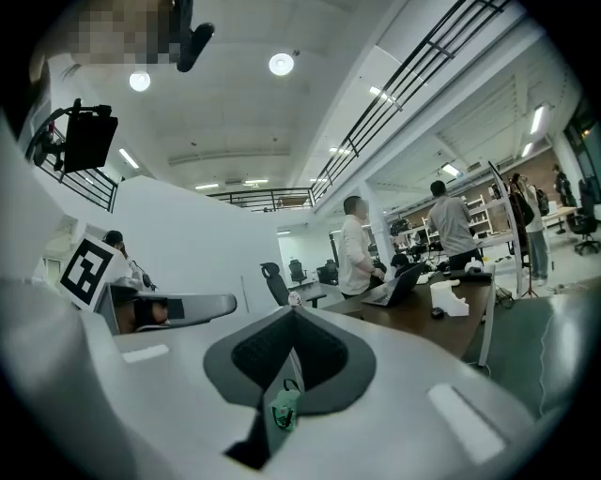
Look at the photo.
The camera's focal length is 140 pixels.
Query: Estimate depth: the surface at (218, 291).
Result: 7.3 ft
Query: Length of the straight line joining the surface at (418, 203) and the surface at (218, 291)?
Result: 12.5 ft
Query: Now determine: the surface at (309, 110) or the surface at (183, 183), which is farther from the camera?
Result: the surface at (183, 183)
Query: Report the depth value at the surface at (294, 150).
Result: 17.6 ft
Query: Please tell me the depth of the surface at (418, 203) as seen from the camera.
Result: 6.5 ft
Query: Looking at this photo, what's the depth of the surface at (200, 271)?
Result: 6.8 ft
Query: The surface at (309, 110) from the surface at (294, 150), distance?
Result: 6.1 ft
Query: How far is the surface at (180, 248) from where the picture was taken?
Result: 6.3 ft
